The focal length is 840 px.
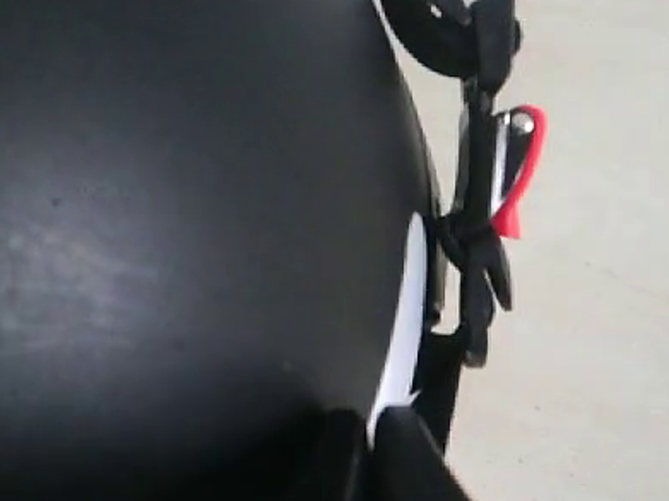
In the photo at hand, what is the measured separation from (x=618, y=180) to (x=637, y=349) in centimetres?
10.8

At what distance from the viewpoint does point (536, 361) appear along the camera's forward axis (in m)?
0.457

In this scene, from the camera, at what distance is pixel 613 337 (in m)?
0.452

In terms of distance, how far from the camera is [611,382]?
441 millimetres

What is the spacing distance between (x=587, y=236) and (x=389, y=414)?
399 mm

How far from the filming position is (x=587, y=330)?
45.7cm

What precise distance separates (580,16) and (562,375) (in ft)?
0.840

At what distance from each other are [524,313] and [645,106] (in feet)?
0.518

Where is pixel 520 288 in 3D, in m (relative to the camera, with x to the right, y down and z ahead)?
(0.107, 0.022, 0.480)

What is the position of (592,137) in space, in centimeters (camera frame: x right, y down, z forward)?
(16.0, -7.0, 51.6)

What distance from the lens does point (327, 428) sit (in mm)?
107

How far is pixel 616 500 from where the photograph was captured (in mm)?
414

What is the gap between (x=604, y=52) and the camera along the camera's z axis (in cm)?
54.4

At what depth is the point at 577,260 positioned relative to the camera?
0.479 m

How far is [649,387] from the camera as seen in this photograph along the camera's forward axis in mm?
435

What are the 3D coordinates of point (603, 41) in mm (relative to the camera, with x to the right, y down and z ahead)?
(177, -137, 548)
